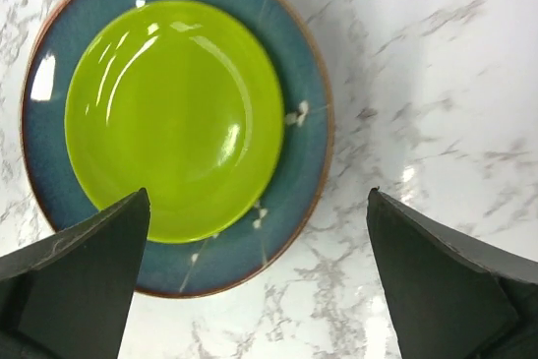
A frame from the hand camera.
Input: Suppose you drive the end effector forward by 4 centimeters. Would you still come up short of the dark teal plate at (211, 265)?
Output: no
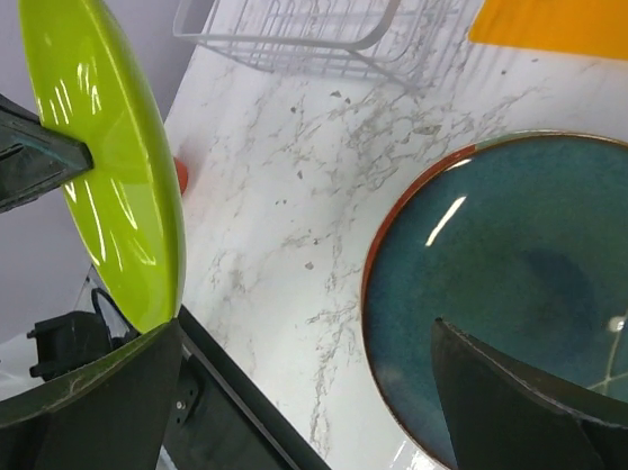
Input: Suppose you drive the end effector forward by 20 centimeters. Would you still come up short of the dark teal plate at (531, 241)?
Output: no
